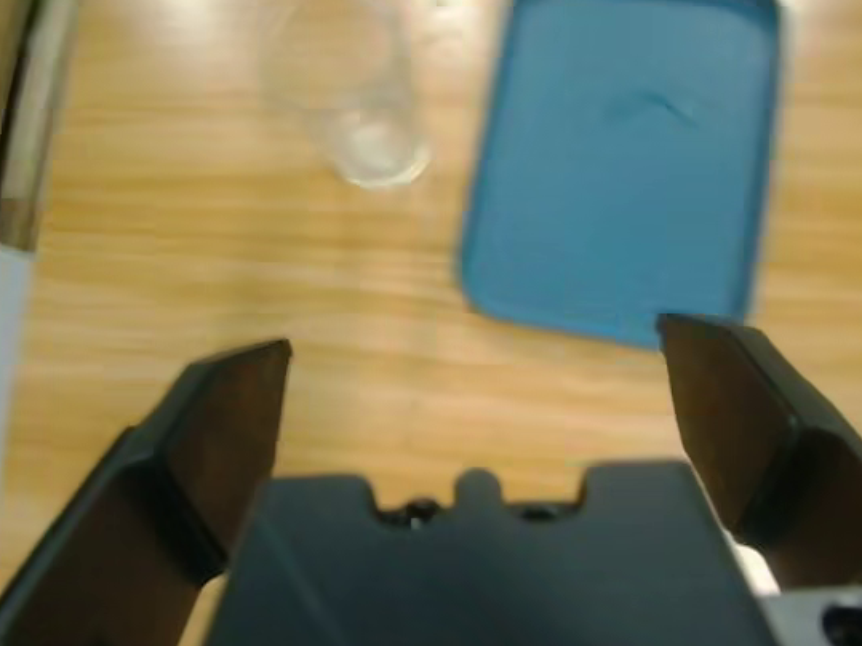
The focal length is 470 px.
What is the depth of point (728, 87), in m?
0.29
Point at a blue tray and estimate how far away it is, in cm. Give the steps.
Location: (622, 147)
Edge pixels: (485, 130), (768, 173)
Size in the image = √((768 − 485)² + (173 − 130)²) = 286 px
Real size ≈ 17.3 cm
Depth = focal length × real size ÷ size in the image = 470 × 17.3 ÷ 286 = 28.4 cm
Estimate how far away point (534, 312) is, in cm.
29.0
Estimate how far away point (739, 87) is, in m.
0.29
